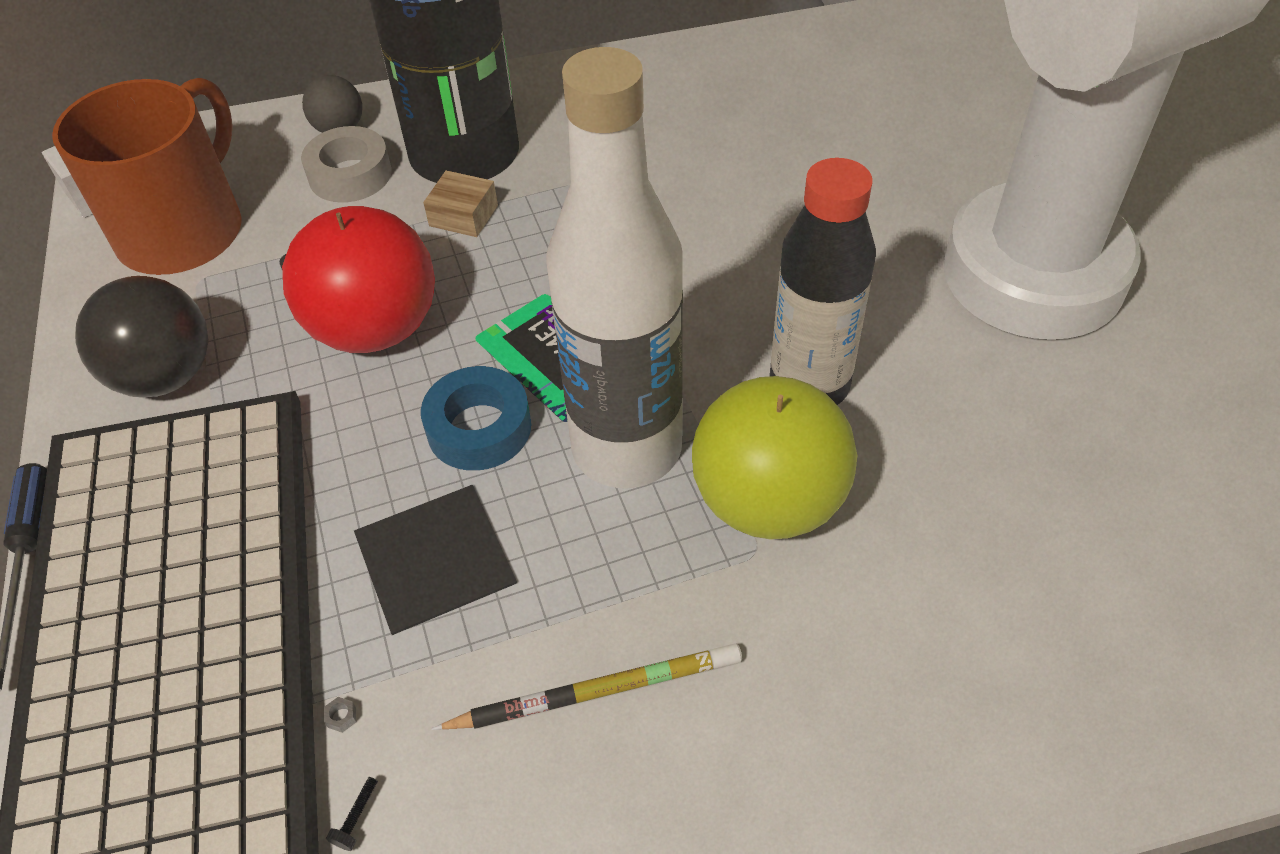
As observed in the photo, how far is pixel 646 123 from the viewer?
0.76 m

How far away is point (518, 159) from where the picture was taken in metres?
0.74

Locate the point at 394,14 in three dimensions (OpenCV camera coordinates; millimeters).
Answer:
(-142, -238, 629)

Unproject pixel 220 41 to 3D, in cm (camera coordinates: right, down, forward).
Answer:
(-81.9, -75.3, 212.8)

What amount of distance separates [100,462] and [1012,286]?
49.9 centimetres

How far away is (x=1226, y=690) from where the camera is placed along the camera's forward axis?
0.49m

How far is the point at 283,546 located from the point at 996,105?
55.5cm

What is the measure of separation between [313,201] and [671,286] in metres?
0.35

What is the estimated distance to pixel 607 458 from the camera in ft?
1.81

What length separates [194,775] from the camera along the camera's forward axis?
0.47 m

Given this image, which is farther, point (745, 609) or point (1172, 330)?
point (1172, 330)

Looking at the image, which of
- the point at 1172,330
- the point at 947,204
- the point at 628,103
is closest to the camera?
the point at 628,103

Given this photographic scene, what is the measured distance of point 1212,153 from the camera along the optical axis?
0.72 m

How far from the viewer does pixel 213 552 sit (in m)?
0.53

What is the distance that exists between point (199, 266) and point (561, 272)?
1.077 ft

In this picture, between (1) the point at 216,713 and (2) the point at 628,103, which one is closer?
(2) the point at 628,103

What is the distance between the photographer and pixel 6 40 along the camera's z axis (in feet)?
7.06
